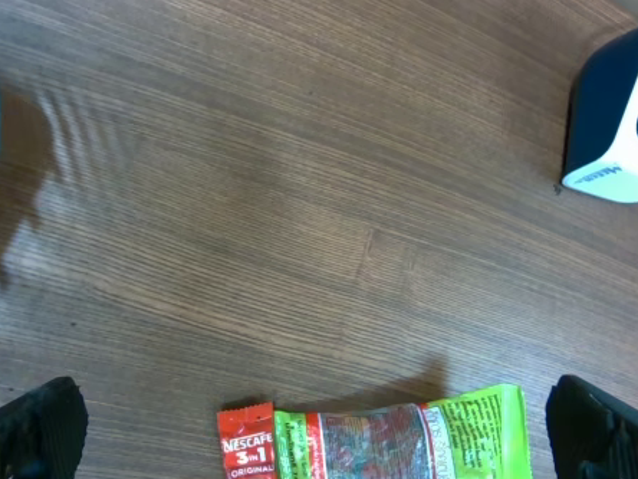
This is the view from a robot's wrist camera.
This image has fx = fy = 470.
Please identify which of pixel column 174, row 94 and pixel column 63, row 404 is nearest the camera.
pixel column 63, row 404
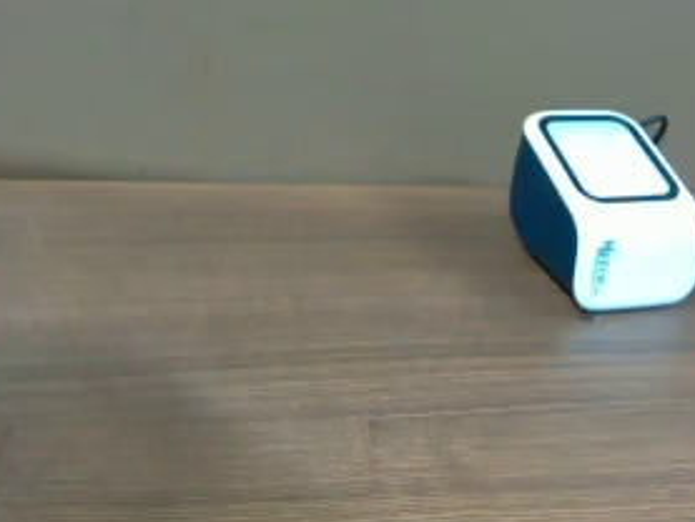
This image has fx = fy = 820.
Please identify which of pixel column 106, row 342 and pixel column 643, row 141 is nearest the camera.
pixel column 106, row 342
